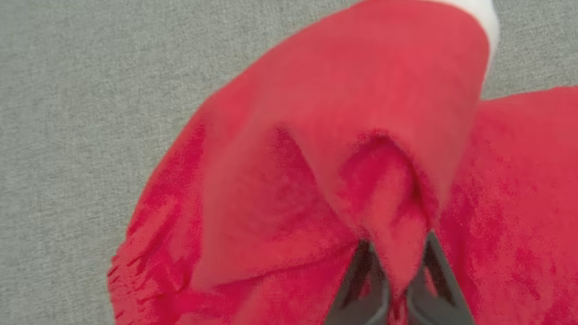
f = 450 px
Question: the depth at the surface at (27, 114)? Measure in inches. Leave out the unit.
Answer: 10.8

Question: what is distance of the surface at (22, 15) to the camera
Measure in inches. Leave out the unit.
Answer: 12.0

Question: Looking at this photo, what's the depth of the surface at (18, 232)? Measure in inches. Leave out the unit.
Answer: 9.8

